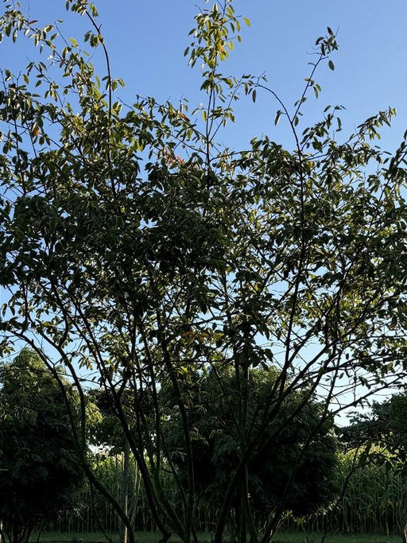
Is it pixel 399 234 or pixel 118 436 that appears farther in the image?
pixel 118 436

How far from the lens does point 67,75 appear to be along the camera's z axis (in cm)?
445

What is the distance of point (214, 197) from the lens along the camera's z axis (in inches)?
165

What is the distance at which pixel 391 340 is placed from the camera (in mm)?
4516

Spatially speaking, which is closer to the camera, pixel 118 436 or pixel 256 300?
pixel 256 300

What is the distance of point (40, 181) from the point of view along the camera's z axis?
4103mm

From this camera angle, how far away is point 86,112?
14.5ft

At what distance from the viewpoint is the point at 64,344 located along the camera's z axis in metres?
4.45

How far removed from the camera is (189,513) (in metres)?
4.15

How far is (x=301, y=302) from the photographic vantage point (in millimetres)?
4504

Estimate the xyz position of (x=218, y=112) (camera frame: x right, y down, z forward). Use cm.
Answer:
(8, -90, 437)

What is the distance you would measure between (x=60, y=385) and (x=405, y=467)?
2156mm

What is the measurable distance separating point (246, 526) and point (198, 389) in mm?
1169

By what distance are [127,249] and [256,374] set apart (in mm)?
4542

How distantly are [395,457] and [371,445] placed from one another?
16 cm

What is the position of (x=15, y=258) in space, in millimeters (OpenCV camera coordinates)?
(-1015, -66, 4016)

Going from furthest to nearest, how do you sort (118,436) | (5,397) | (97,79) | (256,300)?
(118,436)
(5,397)
(97,79)
(256,300)

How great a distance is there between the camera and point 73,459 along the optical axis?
10.5m

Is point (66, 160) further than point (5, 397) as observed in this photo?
No

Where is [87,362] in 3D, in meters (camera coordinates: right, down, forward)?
(-0.75, 0.58, 4.72)

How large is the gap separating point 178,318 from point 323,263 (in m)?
0.90

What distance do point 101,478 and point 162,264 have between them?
2340 cm

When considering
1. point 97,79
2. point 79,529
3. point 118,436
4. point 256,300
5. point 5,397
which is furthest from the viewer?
point 79,529
